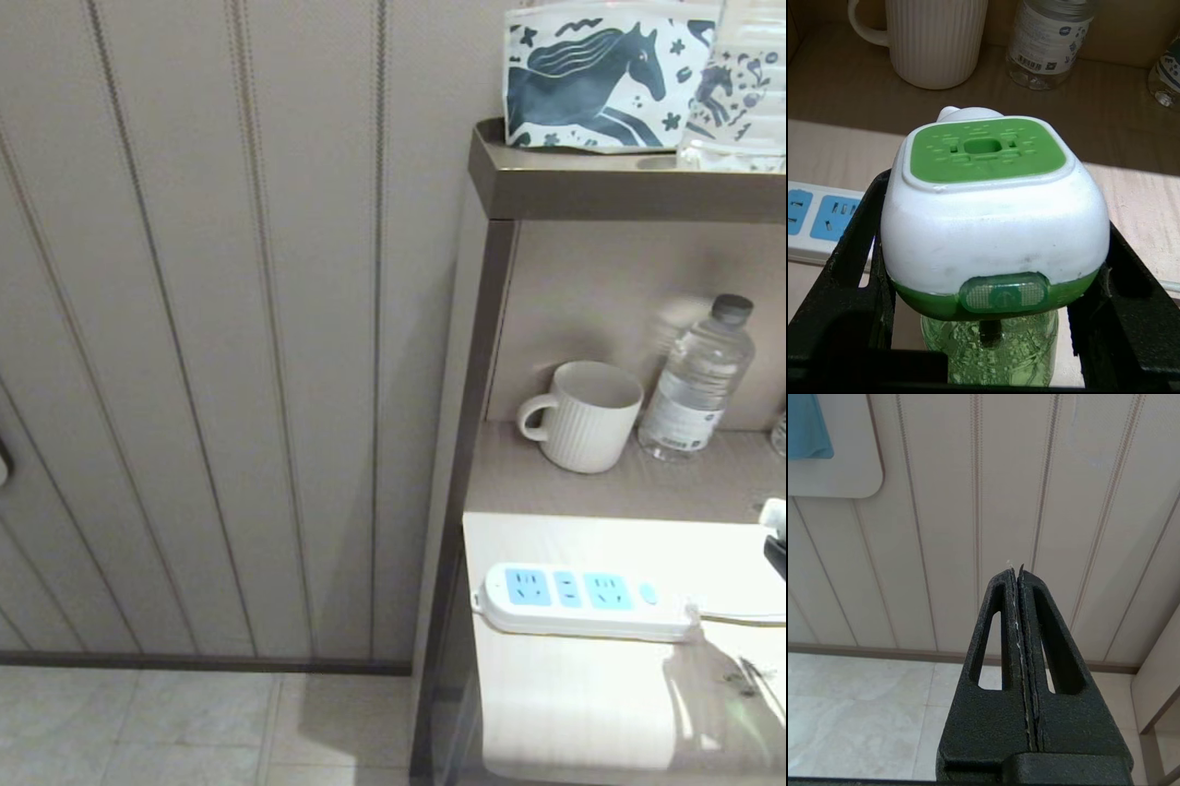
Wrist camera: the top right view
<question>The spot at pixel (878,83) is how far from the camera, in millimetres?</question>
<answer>About 366 millimetres.</answer>
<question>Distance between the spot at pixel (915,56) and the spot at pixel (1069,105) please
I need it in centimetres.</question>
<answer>About 17.0 centimetres.</answer>
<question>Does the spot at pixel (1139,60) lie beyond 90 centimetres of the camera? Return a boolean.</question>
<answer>False</answer>
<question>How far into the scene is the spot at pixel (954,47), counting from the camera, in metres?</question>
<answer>About 0.325 metres.</answer>
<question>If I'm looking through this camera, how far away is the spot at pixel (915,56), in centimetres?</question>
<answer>About 33.2 centimetres.</answer>
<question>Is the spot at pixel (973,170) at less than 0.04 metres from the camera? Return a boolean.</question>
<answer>False</answer>
